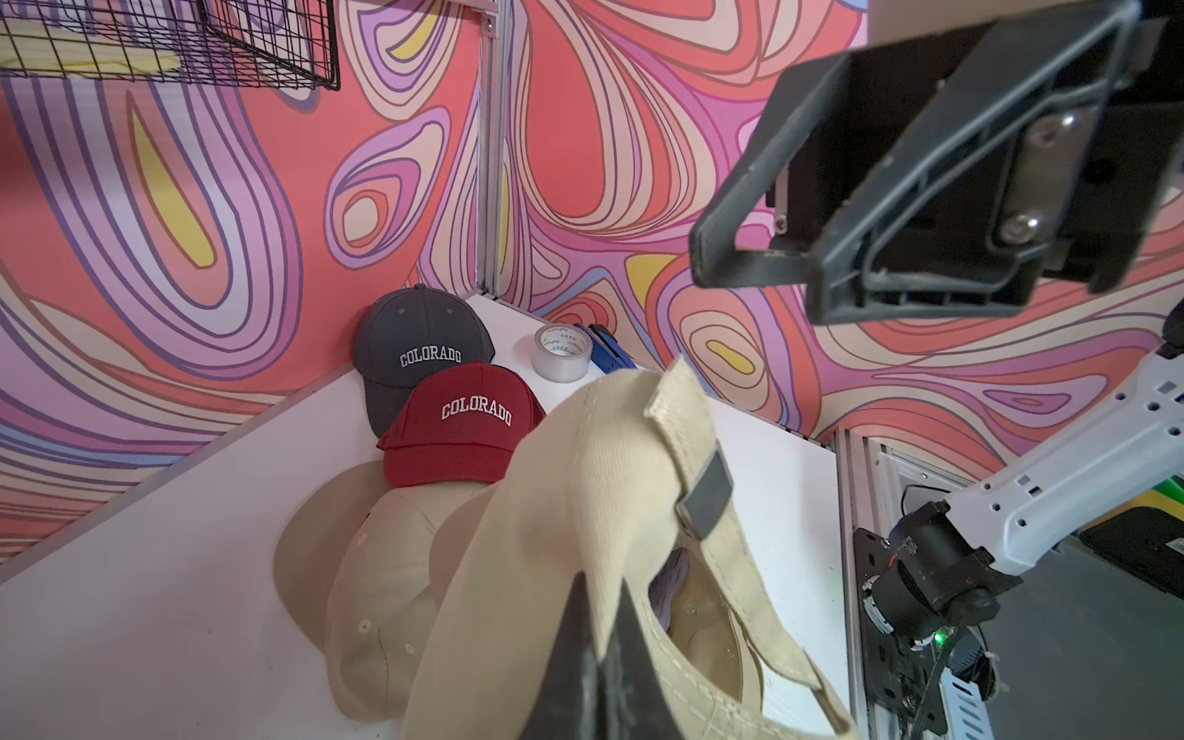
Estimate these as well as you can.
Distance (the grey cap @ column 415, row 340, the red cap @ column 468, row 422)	6.6 inches.
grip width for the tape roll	3.9 inches.
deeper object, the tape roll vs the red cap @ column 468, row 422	The tape roll.
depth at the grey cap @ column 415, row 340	22.0 inches.
